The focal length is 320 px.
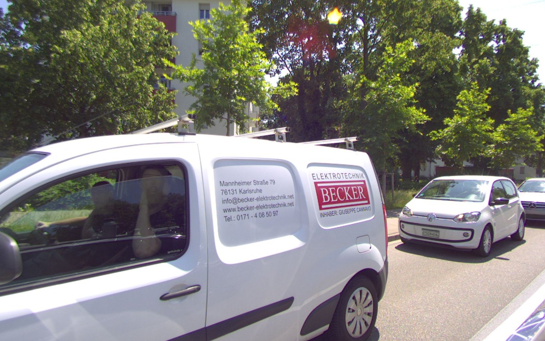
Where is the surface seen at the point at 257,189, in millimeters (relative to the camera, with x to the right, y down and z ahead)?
(-109, 127, 2237)

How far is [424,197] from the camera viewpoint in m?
7.19

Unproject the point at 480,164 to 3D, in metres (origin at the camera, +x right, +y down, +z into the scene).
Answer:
(20.74, -0.56, 33.09)

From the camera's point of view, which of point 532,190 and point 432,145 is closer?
point 532,190

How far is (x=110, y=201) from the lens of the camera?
7.85 feet

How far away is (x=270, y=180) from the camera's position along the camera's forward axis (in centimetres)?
235

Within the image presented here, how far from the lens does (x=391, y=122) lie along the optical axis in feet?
41.3

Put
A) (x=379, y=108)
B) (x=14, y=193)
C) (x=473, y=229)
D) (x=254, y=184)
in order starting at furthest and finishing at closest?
(x=379, y=108) → (x=473, y=229) → (x=254, y=184) → (x=14, y=193)

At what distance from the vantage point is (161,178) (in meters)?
2.07

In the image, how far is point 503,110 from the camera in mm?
33300

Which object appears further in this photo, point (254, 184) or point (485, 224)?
point (485, 224)

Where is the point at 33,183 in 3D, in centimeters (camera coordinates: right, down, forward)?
(-109, 6, 144)

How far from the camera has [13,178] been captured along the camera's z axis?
1.37m

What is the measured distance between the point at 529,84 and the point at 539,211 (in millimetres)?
33106

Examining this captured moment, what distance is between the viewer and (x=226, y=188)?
6.57ft

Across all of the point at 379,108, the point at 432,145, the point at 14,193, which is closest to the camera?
the point at 14,193

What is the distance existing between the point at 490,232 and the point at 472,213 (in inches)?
17.0

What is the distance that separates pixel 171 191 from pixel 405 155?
25.8 m

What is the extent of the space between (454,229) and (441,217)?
0.30 meters

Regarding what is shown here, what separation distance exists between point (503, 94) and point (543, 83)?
6958 mm

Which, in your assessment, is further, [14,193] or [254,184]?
[254,184]

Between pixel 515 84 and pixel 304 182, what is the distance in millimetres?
38638

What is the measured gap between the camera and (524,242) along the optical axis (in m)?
7.38
